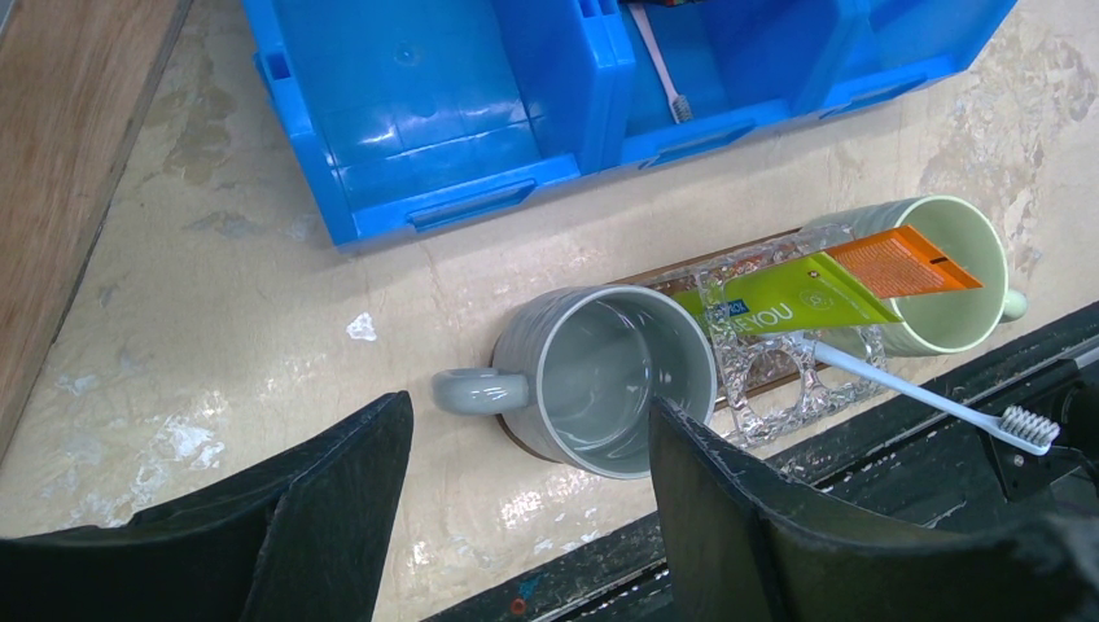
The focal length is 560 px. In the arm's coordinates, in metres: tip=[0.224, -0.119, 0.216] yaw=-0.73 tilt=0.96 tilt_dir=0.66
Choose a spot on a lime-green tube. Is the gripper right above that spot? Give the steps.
Lime-green tube: pixel (802, 294)
Going straight down, the gripper lands at: (478, 390)
Offset right in the picture ≈ 0.131 m
Offset up in the picture ≈ 0.042 m
Picture right, in the arm's axes = (cos(yaw), sin(yaw)) = (cos(-0.73), sin(-0.73)) = (0.745, -0.667)
Picture up, in the arm's axes = (-sin(yaw), cos(yaw)) = (0.667, 0.745)
Move = offset right × picture right + offset up × picture up = 0.131 × (0.745, -0.667) + 0.042 × (0.667, 0.745) = (0.126, -0.056) m
New position = tip + move = (0.224, -0.119) + (0.126, -0.056) = (0.350, -0.175) m
Length of the move = √(0.126² + (-0.056)²) = 0.138 m
Lined up (within 0.02 m)? 0.138 ≥ 0.02, so no
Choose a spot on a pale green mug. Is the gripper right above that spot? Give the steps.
Pale green mug: pixel (951, 318)
Going straight down, the gripper lands at: (478, 390)
Offset right in the picture ≈ 0.295 m
Offset up in the picture ≈ 0.044 m
Picture right, in the arm's axes = (cos(yaw), sin(yaw)) = (cos(-0.73), sin(-0.73)) = (0.745, -0.667)
Picture up, in the arm's axes = (-sin(yaw), cos(yaw)) = (0.667, 0.745)
Move = offset right × picture right + offset up × picture up = 0.295 × (0.745, -0.667) + 0.044 × (0.667, 0.745) = (0.249, -0.164) m
New position = tip + move = (0.224, -0.119) + (0.249, -0.164) = (0.473, -0.283) m
Length of the move = √(0.249² + (-0.164)²) = 0.298 m
Lined up (within 0.02 m)? 0.298 ≥ 0.02, so no
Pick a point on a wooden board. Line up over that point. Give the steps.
Wooden board: pixel (86, 48)
Going straight down, the gripper lands at: (478, 390)
Offset right in the picture ≈ -0.203 m
Offset up in the picture ≈ 0.176 m
Picture right, in the arm's axes = (cos(yaw), sin(yaw)) = (cos(-0.73), sin(-0.73)) = (0.745, -0.667)
Picture up, in the arm's axes = (-sin(yaw), cos(yaw)) = (0.667, 0.745)
Move = offset right × picture right + offset up × picture up = -0.203 × (0.745, -0.667) + 0.176 × (0.667, 0.745) = (-0.034, 0.267) m
New position = tip + move = (0.224, -0.119) + (-0.034, 0.267) = (0.190, 0.148) m
Length of the move = √((-0.034)² + 0.267²) = 0.269 m
Lined up already (within 0.02 m)? 0.269 ≥ 0.02, so no
